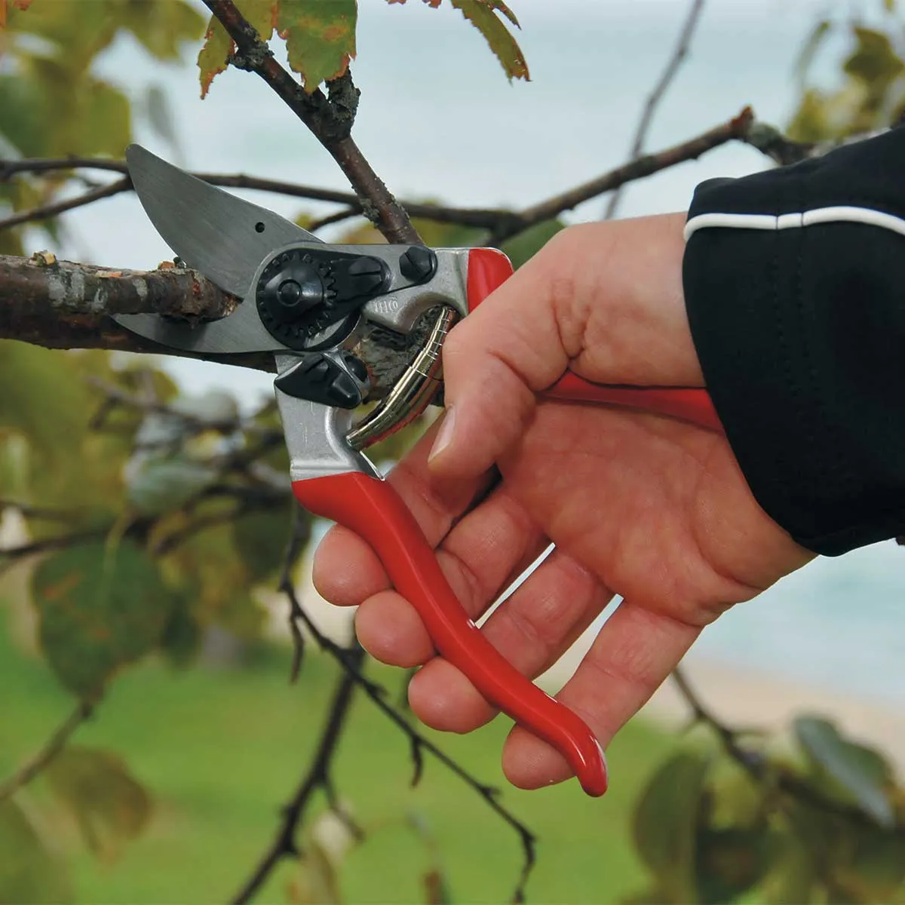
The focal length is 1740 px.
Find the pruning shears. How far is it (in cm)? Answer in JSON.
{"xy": [338, 381], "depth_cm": 45.1}
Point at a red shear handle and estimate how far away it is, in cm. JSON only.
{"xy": [449, 615], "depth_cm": 44.9}
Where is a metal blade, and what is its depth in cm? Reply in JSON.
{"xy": [209, 252], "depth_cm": 45.1}
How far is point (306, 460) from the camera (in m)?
0.454
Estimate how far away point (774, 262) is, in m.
0.409
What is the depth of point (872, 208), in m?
0.398
